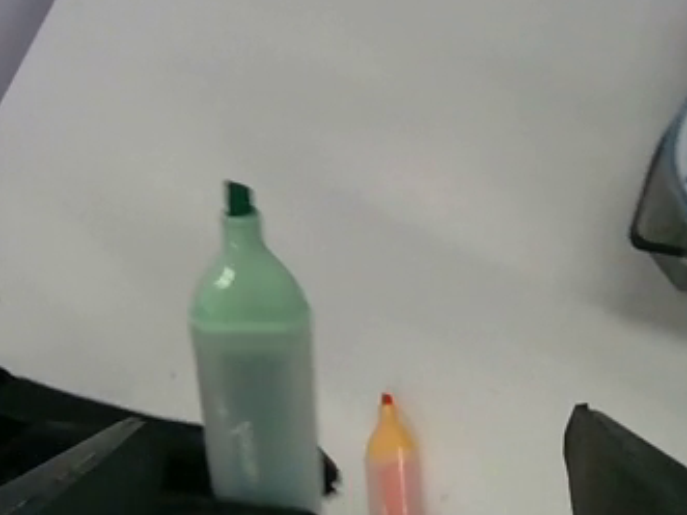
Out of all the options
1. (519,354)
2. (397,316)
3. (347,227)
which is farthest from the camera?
(347,227)

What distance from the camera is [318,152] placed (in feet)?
1.40

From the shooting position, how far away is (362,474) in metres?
0.36

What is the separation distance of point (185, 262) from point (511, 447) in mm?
210

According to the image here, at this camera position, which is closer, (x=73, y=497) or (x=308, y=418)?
(x=73, y=497)

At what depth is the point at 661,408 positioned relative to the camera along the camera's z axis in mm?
301

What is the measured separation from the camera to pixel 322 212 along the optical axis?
412mm

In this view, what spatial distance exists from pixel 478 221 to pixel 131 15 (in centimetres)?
29.3

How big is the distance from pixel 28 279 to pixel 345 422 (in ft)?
0.82

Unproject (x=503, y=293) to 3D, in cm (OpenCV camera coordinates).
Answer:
(6.9, 1.6, 34.9)

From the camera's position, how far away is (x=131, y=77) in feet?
1.71

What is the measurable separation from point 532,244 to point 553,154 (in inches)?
1.62

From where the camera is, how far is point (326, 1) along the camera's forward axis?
1.495 feet

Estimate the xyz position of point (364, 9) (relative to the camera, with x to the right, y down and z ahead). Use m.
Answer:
(0.011, -0.129, 0.440)

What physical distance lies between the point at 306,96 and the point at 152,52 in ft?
0.42

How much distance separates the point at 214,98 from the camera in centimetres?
47.7

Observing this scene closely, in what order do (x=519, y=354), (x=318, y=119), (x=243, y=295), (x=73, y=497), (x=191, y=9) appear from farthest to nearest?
(x=191, y=9) → (x=318, y=119) → (x=519, y=354) → (x=243, y=295) → (x=73, y=497)

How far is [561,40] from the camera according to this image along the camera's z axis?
0.37 metres

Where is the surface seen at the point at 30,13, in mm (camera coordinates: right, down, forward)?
(-222, -172, 610)

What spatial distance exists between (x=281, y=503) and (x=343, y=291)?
0.748 feet

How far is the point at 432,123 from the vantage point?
0.40 m

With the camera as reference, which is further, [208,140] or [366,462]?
[208,140]

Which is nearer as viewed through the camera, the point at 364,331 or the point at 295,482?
the point at 295,482
